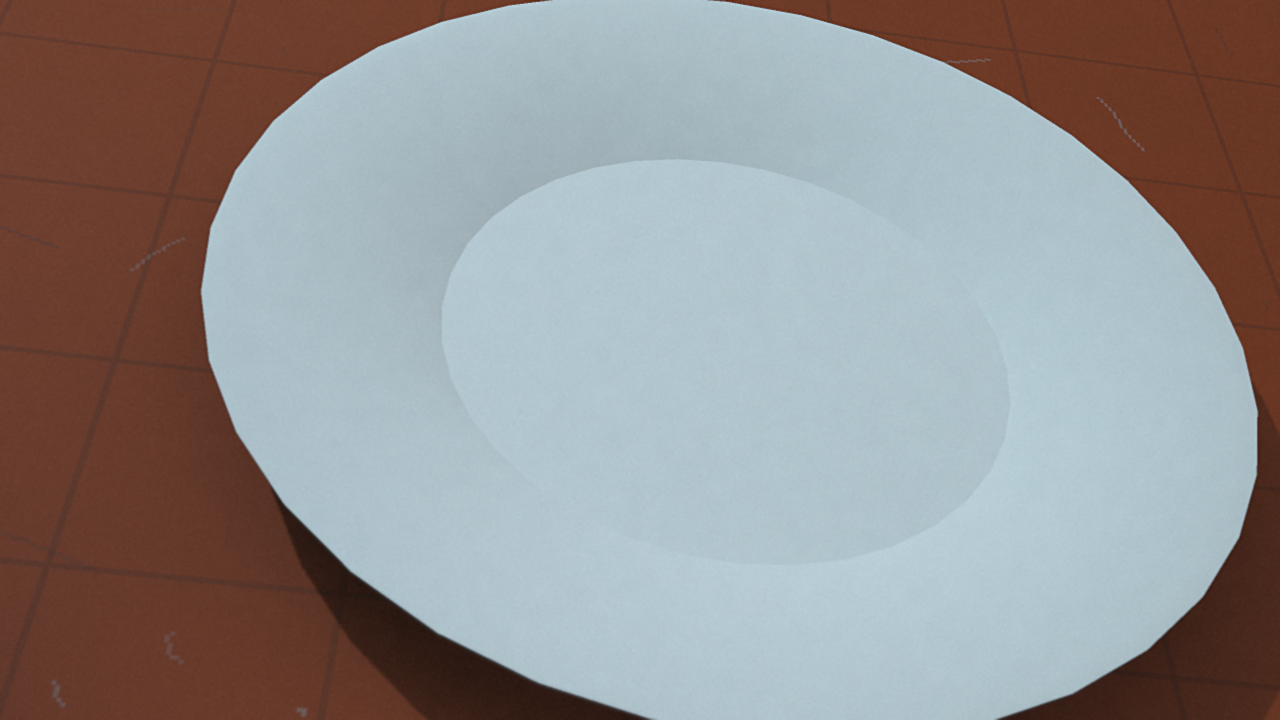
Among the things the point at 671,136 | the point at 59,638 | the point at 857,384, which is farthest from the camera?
the point at 671,136

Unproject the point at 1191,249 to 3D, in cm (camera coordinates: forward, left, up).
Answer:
(31.6, -10.1, 2.0)

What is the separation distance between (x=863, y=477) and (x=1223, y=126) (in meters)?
0.139

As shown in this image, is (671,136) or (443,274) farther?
(671,136)

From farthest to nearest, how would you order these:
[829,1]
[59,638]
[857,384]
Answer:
1. [829,1]
2. [857,384]
3. [59,638]

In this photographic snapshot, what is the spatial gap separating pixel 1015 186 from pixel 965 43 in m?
0.063

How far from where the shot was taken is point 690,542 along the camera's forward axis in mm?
243

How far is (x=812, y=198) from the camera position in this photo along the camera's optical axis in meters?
0.304

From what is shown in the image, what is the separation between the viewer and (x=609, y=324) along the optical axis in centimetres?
27.3

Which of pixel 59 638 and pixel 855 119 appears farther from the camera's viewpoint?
pixel 855 119

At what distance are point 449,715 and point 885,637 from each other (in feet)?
0.190

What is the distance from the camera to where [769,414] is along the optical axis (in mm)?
264

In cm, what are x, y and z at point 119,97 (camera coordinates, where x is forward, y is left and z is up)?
(30.2, 9.1, 4.6)

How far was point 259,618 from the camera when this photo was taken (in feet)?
0.749

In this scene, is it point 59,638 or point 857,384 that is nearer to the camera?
point 59,638

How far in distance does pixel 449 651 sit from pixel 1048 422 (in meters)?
0.101

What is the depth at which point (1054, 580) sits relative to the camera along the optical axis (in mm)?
238

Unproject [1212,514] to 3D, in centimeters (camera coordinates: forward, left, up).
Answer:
(24.8, -8.2, -2.2)

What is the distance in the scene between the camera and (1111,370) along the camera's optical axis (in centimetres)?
27.3

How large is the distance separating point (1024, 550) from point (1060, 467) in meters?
0.021

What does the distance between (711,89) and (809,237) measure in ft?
0.119

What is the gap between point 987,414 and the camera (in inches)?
10.66

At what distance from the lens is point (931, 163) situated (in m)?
0.306
